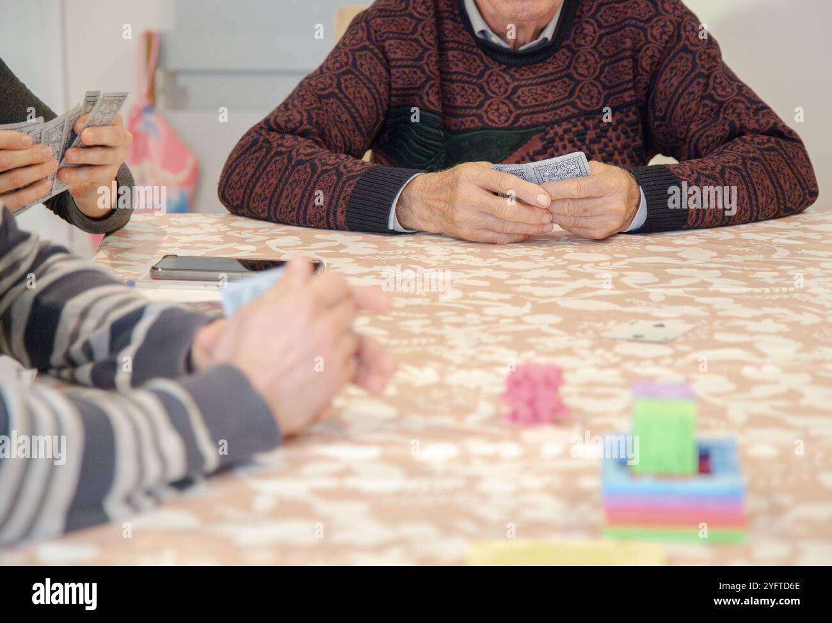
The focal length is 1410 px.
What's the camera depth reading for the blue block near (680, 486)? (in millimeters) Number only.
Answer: 843
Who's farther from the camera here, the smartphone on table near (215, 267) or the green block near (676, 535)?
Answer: smartphone on table
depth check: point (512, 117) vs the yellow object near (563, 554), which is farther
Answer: point (512, 117)
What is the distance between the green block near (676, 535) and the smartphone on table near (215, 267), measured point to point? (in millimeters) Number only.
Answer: 667
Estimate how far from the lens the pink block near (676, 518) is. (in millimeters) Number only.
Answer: 840
